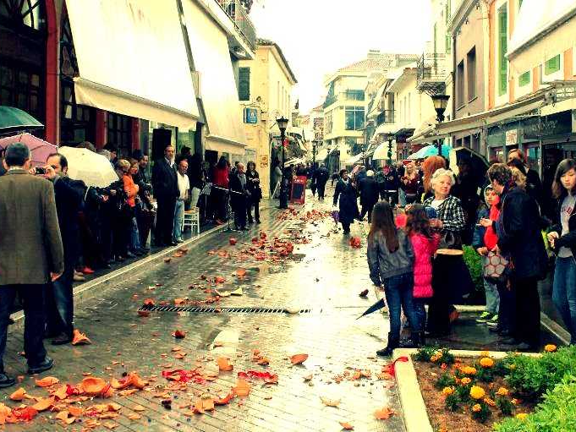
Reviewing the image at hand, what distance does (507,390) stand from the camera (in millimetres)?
5533

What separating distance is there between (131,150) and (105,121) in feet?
7.81

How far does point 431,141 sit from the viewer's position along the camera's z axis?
32.2 meters

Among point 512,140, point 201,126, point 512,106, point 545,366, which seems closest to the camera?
point 545,366

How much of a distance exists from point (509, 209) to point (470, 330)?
161 centimetres

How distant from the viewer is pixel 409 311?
23.9 ft

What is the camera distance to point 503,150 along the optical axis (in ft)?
66.1

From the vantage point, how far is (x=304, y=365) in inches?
266

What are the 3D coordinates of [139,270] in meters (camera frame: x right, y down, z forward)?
(-2.43, 0.90, 12.43)

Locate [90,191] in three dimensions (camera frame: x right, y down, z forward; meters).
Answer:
(-3.03, -0.38, 11.70)

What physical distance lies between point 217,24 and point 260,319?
814 inches

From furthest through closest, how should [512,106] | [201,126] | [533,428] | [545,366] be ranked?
[201,126] → [512,106] → [545,366] → [533,428]

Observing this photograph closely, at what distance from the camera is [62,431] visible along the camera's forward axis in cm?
496

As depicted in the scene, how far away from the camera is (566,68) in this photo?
16.0 metres

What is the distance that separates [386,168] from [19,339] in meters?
36.0

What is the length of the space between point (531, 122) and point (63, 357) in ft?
40.0

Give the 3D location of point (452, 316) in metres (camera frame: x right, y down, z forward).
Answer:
(1.81, 1.11, 8.50)

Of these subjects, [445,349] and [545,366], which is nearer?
[545,366]

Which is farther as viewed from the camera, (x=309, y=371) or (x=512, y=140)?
(x=512, y=140)

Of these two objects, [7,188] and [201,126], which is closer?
[7,188]

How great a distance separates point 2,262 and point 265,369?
2.36m

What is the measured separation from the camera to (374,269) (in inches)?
284

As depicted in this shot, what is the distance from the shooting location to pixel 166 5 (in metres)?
19.5
